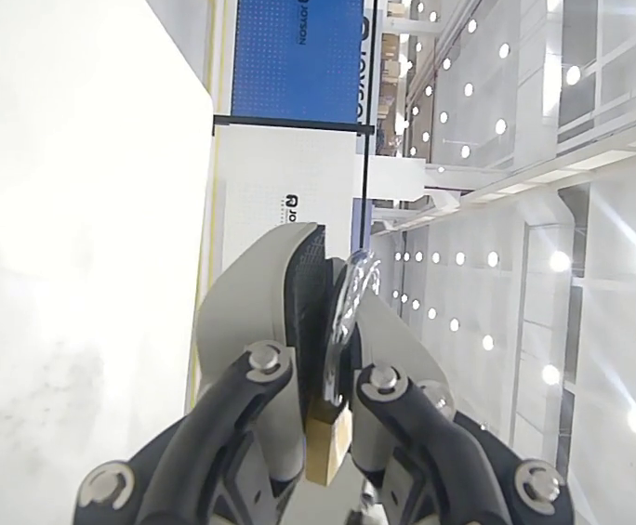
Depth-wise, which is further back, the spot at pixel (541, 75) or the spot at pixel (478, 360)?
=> the spot at pixel (478, 360)
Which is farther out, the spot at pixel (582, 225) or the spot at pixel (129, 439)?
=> the spot at pixel (582, 225)
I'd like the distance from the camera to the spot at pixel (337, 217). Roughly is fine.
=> 3.4 meters
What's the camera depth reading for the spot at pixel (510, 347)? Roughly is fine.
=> 6.4 meters
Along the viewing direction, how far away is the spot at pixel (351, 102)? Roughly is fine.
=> 3.4 meters
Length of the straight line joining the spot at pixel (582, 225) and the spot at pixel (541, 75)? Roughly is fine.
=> 2.0 meters
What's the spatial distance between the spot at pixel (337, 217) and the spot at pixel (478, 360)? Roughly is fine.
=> 4.6 meters
